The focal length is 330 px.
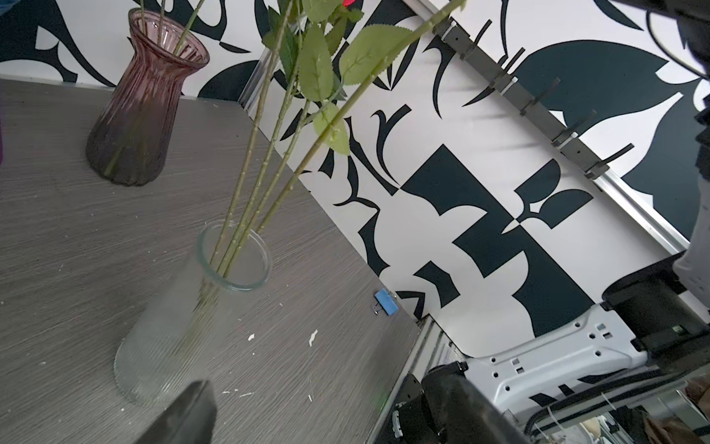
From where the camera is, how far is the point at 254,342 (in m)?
0.457

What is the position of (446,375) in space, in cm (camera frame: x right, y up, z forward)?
(12.5, -19.8, 47.4)

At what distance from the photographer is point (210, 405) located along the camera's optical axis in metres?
0.094

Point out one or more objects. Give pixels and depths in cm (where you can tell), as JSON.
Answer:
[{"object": "brownish-pink vase", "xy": [145, 105], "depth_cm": 40.5}, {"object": "clear vase", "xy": [190, 324]}]

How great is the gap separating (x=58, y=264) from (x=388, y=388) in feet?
1.672

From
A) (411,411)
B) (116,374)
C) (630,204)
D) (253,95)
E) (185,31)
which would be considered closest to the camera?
(116,374)

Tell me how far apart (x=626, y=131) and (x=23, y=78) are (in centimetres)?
100.1

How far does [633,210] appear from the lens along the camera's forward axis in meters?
0.612

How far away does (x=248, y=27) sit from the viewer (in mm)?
745

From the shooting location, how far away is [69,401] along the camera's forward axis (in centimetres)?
28.7

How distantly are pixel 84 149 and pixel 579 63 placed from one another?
0.834 m

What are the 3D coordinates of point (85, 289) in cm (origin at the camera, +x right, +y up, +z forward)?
(-30.7, -7.2, 34.8)

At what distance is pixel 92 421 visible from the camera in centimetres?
29.0

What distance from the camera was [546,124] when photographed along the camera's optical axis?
629 millimetres

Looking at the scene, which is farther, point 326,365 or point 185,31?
point 326,365

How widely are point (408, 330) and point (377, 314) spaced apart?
89 millimetres

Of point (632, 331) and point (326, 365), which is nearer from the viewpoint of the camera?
point (632, 331)

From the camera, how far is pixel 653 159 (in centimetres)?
60.5
